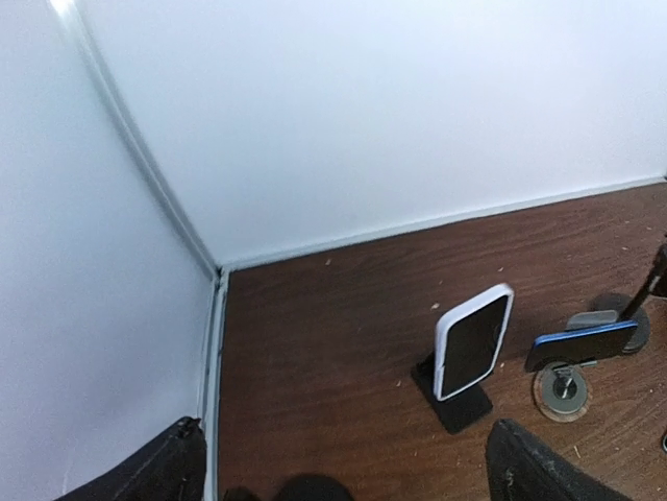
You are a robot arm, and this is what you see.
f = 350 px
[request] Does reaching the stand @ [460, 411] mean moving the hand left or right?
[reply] Right
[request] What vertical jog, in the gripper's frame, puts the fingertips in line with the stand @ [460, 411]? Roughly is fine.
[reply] Down 0.27 metres
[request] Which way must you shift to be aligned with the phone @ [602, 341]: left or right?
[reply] Right
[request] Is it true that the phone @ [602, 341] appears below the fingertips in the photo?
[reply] No
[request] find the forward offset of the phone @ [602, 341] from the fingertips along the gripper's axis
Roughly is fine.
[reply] 0.20 metres
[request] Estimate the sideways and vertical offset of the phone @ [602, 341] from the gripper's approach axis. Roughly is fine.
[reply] Right 0.31 metres, then down 0.14 metres
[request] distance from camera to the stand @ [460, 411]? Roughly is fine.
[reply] 0.42 metres
